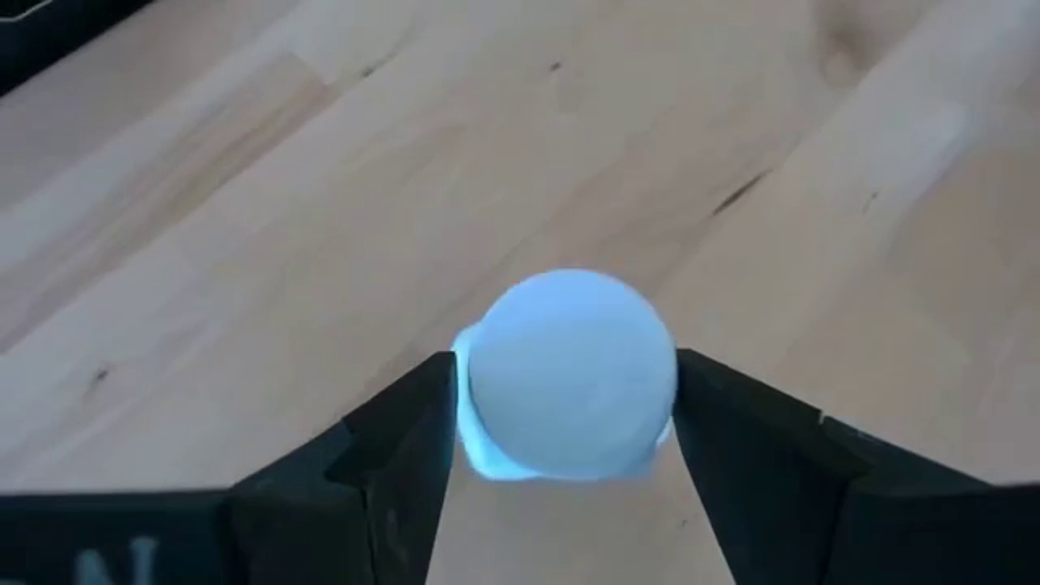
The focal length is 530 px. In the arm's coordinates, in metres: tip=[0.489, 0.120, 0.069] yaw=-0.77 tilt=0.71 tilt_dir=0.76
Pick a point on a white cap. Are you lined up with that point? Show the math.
White cap: pixel (569, 374)
Where the gripper would land if it went straight down: (566, 380)
Gap right in the image ≈ -0.002 m
Gap up in the image ≈ -0.002 m
Image right, in the arm's axes = (cos(yaw), sin(yaw)) = (cos(-0.77), sin(-0.77)) = (0.718, -0.696)
Image up, in the arm's axes = (-sin(yaw), cos(yaw)) = (0.696, 0.718)
Move = gap right · image right + gap up · image up = -0.002 · (0.718, -0.696) + (-0.002) · (0.696, 0.718) = (-0.003, 0.000) m
New position = tip + move = (0.489, 0.120) + (-0.003, 0.000) = (0.486, 0.120) m
Distance to move = √((-0.003)² + 0.000²) = 0.003 m
Lined up (within 0.02 m)? 0.003 < 0.02, so yes
